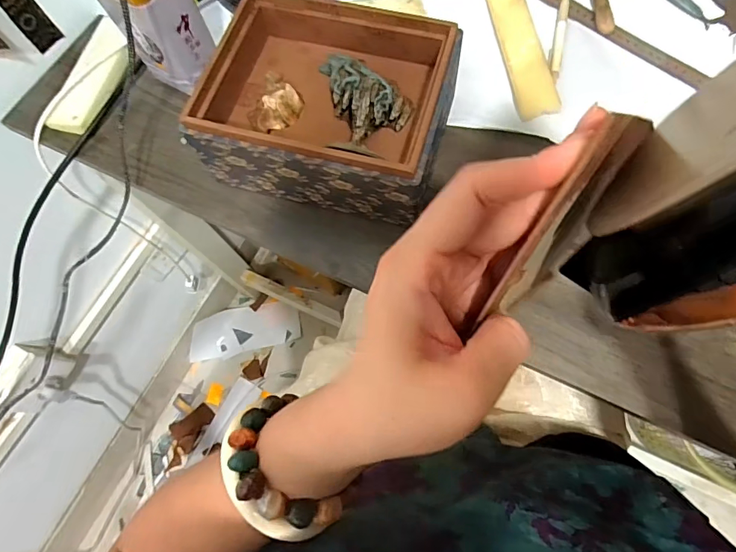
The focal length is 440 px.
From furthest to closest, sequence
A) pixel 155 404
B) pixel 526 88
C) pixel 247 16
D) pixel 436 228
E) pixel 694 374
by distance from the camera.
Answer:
pixel 155 404 → pixel 526 88 → pixel 247 16 → pixel 694 374 → pixel 436 228

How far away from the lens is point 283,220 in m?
0.448

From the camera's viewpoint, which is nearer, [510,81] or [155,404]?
[510,81]

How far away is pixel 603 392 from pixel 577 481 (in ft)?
0.294

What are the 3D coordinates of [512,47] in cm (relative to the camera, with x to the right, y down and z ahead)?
(16.2, -25.6, 47.7)

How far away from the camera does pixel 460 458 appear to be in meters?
0.352

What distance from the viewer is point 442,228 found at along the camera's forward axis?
15.6 centimetres

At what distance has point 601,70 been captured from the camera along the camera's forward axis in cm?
46.8

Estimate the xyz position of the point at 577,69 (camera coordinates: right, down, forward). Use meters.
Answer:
(0.236, -0.233, 0.475)

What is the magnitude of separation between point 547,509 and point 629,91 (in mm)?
415

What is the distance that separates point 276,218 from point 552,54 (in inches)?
14.10

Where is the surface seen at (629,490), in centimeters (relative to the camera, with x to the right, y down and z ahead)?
(18.9, 15.5, 31.3)

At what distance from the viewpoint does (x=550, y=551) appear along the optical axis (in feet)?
0.770

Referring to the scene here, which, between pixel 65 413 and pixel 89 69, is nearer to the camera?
pixel 89 69

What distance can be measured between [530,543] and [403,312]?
171 mm

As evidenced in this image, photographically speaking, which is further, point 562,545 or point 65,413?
point 65,413

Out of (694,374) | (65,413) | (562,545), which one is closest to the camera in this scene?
(562,545)

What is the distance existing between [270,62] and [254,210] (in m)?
0.154

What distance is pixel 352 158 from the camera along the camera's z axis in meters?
0.358

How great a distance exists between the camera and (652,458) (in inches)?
36.15

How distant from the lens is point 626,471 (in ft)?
1.084

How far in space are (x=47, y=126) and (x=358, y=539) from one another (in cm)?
51.4

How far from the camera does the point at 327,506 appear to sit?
0.236 m
